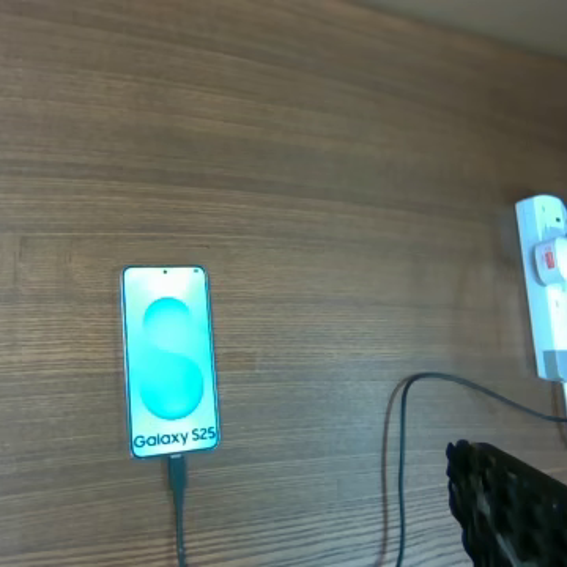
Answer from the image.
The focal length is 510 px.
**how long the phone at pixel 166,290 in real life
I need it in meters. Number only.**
0.143

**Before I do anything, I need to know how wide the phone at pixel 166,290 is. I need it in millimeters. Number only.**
69

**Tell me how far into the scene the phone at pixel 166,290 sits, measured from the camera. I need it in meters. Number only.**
0.405

